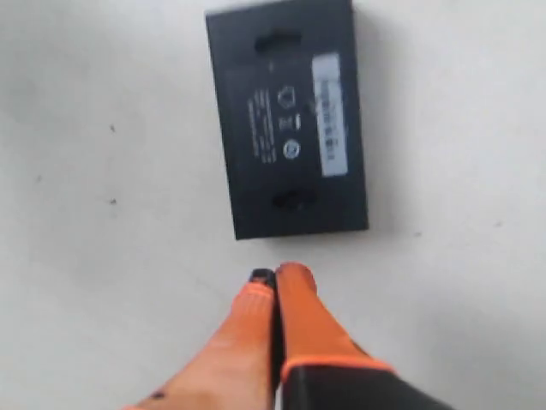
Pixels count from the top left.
From this vantage point, how far off is the point at (246, 100)?
[1] 15.4 cm
[2] 2.8 cm
[3] 8.8 cm
[4] 5.0 cm
1

The point at (213, 92) or the point at (295, 149): which one is farther away from the camera?
[1] the point at (295, 149)
[2] the point at (213, 92)
2

Measure how far the point at (213, 92) and the point at (355, 282) are from each other.
[1] 16.7 cm
[2] 10.5 cm
[3] 6.6 cm
2

